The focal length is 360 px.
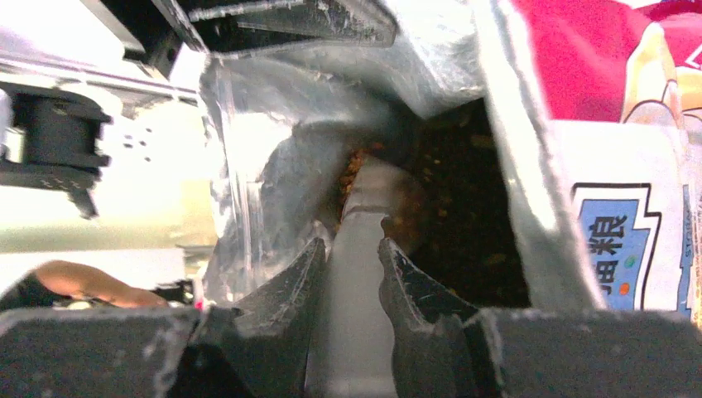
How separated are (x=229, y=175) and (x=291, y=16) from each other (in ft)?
0.236

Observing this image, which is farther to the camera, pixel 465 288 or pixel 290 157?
pixel 465 288

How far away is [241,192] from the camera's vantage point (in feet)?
0.526

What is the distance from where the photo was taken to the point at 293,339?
0.217ft

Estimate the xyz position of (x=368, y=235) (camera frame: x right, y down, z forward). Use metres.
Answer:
(0.006, 0.015, 0.153)

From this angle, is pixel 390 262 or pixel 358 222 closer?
pixel 390 262

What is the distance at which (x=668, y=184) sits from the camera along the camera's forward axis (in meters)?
0.099

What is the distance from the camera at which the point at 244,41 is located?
0.507ft

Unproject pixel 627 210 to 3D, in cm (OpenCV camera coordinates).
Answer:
(7.4, 0.3, 9.5)

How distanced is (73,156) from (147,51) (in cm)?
29.3

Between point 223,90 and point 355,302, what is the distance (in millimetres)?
112

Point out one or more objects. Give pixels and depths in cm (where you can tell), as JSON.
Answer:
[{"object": "clear plastic scoop", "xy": [365, 215]}, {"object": "brown kibble", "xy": [456, 208], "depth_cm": 20.5}]

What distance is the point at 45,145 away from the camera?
1.124 feet

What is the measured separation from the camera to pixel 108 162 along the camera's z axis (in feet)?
1.225

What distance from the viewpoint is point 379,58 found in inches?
6.68

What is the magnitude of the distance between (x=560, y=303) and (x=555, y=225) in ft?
0.056

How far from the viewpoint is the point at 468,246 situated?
20.1 cm

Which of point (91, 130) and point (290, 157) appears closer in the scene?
point (290, 157)
